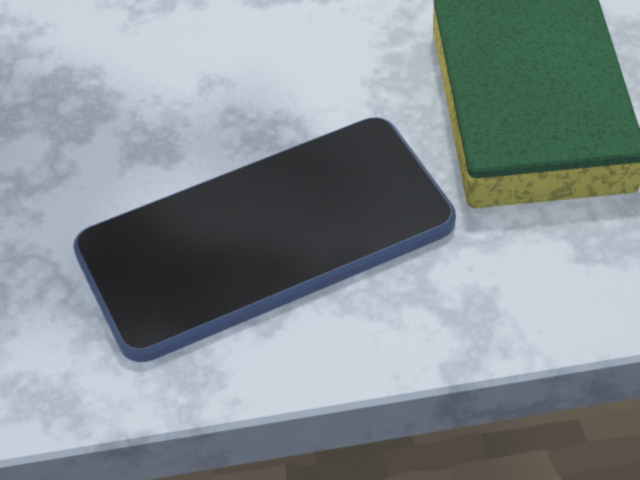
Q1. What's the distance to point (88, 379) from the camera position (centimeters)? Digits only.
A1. 52

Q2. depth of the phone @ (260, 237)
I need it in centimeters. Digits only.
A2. 55

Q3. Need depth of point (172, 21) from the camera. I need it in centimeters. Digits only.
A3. 65

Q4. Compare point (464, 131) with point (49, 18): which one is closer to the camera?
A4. point (464, 131)

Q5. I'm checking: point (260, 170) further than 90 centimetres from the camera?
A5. No.

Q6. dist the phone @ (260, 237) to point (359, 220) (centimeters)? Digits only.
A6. 4

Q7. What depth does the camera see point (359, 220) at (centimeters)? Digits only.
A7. 55

